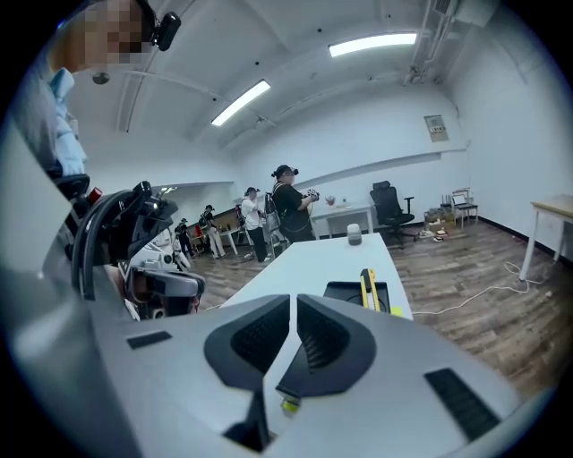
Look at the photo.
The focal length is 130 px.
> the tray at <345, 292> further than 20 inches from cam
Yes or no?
no
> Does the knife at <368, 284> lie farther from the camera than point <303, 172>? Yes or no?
no
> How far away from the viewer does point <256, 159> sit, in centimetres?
Around 328.8 centimetres.
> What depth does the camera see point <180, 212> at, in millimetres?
It's 5204 millimetres away.
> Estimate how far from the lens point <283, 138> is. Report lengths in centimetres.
284.5 centimetres.
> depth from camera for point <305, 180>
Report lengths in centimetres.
It's roughly 293.2 centimetres from the lens.
